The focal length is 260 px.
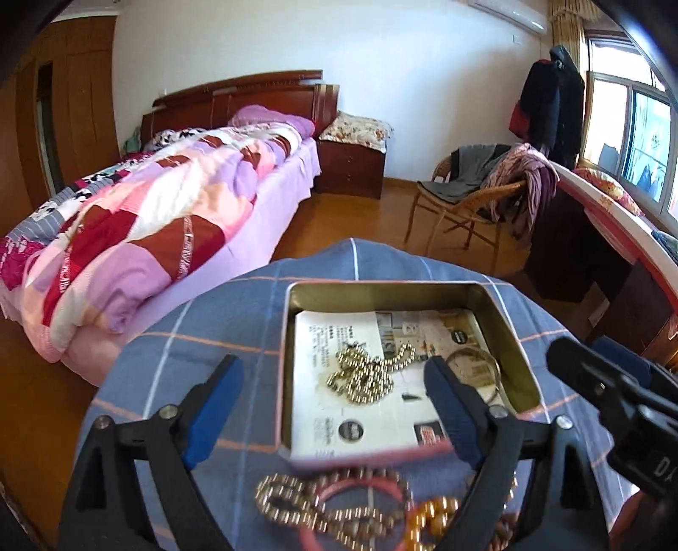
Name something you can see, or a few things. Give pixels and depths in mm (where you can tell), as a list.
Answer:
- blue checked cloth (237, 322): 239 mm
- patchwork quilt (140, 237)
- pink ring bangle (360, 492)
- desk (602, 237)
- silver bead chain (297, 505)
- open metal tin (382, 293): 243 mm

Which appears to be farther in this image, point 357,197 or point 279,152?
point 357,197

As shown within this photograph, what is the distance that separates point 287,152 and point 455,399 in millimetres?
1425

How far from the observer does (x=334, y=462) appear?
0.13m

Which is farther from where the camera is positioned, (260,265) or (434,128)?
(434,128)

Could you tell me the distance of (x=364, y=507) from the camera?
0.12m

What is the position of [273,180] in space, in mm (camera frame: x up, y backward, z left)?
(462, -1024, 248)

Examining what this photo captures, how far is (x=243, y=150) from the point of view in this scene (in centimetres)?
85.4

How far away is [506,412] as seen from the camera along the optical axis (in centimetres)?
6.4

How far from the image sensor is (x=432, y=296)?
9.82 inches

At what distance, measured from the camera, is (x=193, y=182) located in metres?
0.65

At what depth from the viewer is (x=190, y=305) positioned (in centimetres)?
24.5

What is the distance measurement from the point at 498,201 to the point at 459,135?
140.8 cm

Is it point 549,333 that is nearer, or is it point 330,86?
point 549,333

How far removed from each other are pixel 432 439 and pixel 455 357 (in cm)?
8.7

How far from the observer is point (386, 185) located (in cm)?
222.5

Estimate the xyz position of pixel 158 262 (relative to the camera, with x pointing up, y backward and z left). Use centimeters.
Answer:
(5.1, -42.4, 33.7)

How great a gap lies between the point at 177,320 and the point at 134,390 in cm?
8.6
